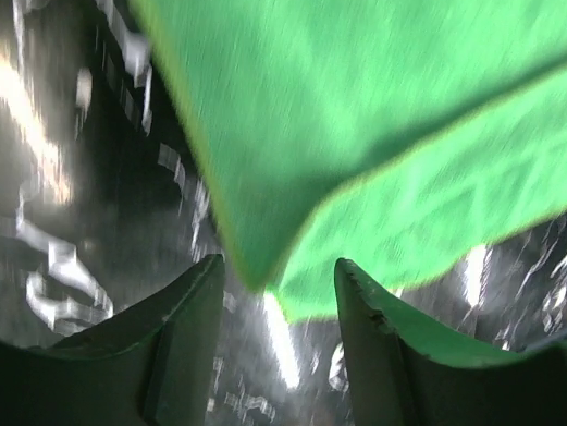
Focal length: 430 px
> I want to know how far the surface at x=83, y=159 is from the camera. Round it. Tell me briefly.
In this image, the depth of the surface at x=83, y=159 is roughly 15 centimetres.
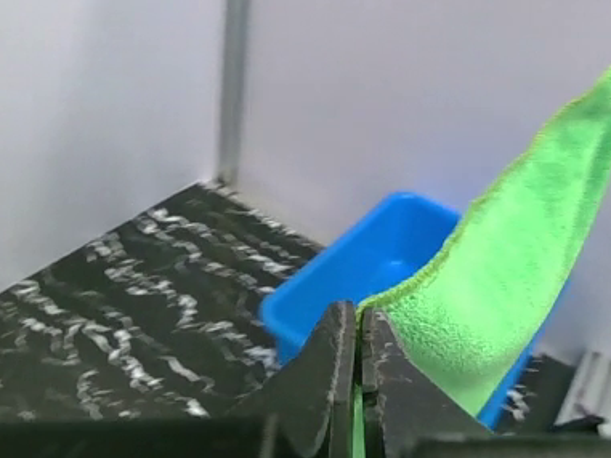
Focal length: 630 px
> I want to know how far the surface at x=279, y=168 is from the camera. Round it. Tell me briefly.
In this image, the depth of the surface at x=279, y=168 is roughly 117 centimetres.
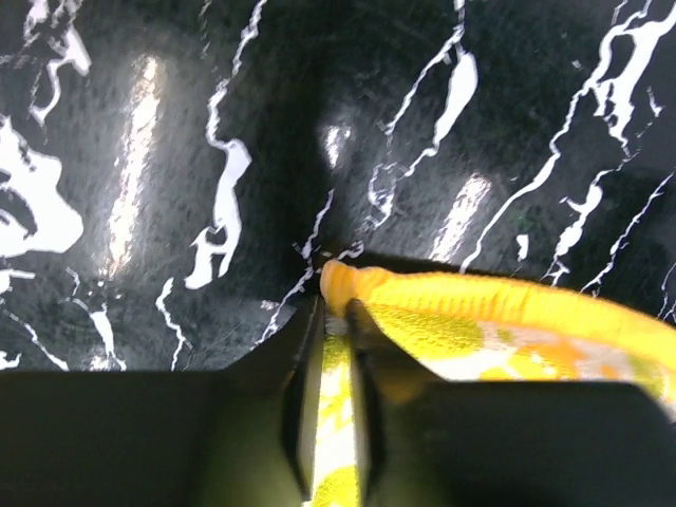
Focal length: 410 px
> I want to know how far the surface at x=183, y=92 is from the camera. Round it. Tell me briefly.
In this image, the depth of the surface at x=183, y=92 is roughly 11 centimetres.
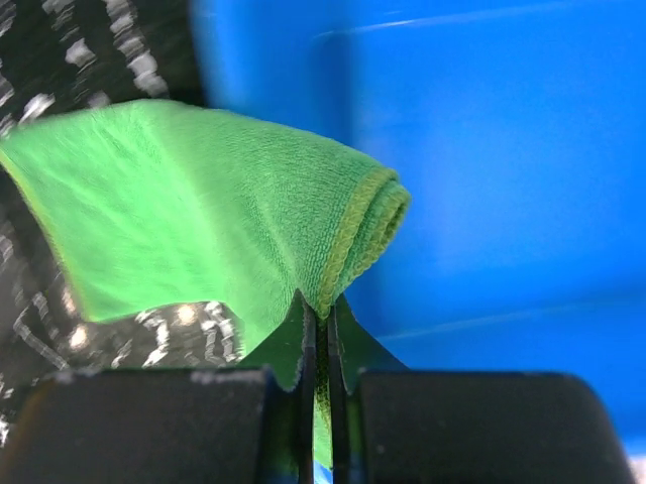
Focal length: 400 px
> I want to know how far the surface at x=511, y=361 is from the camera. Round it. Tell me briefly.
In this image, the depth of the surface at x=511, y=361 is roughly 33 centimetres.
